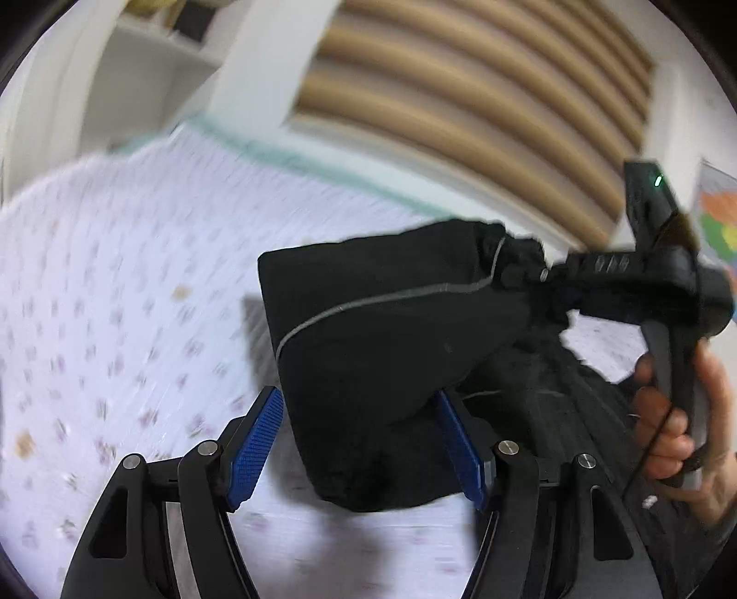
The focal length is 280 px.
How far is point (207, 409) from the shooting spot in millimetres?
184

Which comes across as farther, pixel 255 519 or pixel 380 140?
pixel 380 140

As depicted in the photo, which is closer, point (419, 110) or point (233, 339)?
point (233, 339)

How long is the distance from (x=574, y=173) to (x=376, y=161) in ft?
2.530

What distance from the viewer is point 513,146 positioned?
2.453 ft

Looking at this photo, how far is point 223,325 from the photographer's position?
25.7cm

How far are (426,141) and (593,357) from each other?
825 mm

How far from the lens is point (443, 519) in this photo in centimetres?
17.1

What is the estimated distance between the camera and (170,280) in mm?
269

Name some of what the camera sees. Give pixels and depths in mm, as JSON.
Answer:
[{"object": "slatted headboard", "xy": [461, 92], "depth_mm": 656}, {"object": "black garment", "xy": [392, 332], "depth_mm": 162}]

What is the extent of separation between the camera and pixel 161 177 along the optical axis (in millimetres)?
473

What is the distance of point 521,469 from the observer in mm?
61

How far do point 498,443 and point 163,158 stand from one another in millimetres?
828

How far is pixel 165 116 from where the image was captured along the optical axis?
657 millimetres

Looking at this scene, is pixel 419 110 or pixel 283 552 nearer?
pixel 283 552

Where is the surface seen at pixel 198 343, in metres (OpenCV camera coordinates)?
(-0.150, 0.026, 0.228)

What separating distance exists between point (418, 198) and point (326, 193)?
13.79 inches

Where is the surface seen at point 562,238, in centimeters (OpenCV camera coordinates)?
(81.1, -31.0, 92.7)
